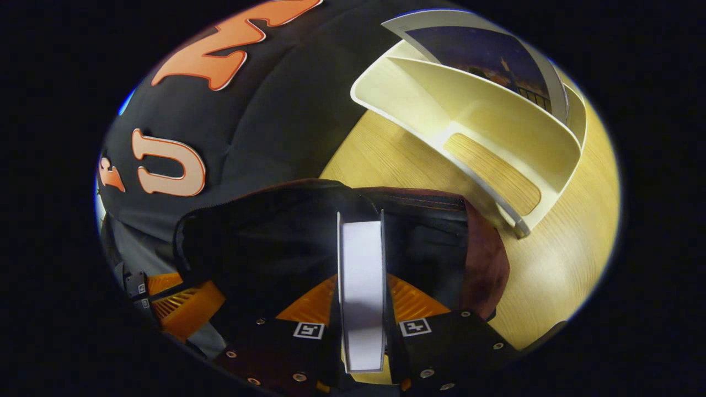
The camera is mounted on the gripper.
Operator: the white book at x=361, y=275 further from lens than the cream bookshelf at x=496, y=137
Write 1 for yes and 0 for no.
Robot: 0
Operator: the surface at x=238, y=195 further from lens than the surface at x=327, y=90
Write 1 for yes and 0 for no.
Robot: 1
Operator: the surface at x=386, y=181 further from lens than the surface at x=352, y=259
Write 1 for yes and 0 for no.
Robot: 1
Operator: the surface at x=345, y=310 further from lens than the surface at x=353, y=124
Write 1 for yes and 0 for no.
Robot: 0
